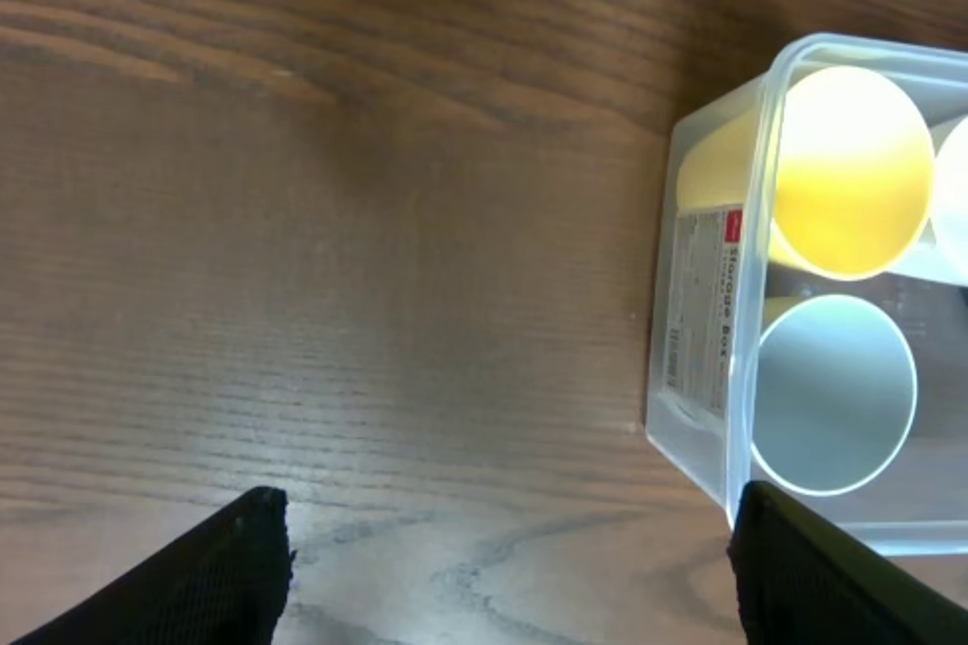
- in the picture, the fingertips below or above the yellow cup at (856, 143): below
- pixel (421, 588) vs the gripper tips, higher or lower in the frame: lower
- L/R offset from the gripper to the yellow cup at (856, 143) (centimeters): right 14
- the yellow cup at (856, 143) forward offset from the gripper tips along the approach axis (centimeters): 18
